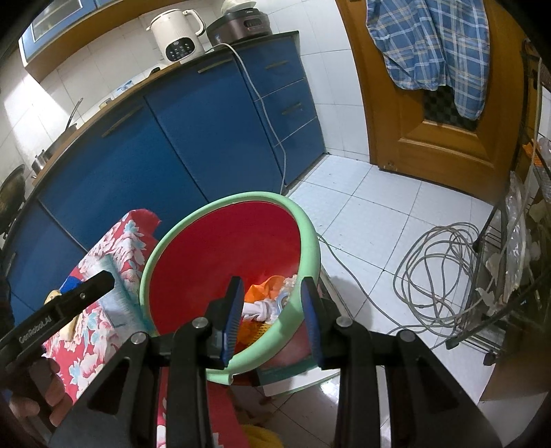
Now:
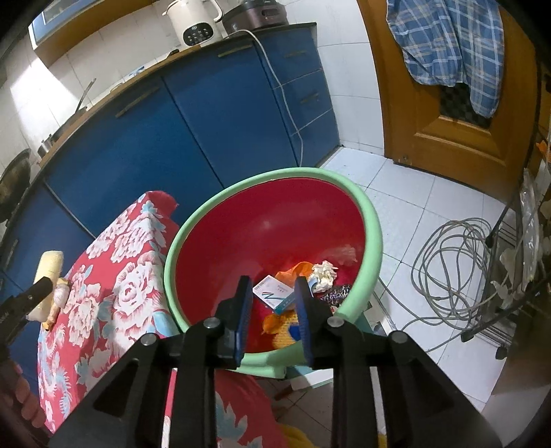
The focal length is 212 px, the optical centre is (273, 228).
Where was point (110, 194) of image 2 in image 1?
[99, 210]
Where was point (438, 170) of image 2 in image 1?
[424, 175]
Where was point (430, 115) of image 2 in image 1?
[415, 120]
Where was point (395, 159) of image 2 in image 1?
[381, 166]
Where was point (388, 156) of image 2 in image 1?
[374, 162]
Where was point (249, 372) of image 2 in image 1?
hidden
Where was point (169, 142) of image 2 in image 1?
[152, 159]
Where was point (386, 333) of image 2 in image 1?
hidden
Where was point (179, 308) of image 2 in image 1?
[152, 322]
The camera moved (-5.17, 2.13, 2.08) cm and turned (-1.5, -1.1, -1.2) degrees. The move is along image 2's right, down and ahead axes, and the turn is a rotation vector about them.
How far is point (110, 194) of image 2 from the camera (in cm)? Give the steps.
In image 1: (99, 210)
Lens distortion: too large to triangulate
Depth ≈ 48.7 cm
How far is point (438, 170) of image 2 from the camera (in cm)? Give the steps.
In image 1: (424, 175)
Lens distortion: too large to triangulate
Depth ≈ 77.0 cm
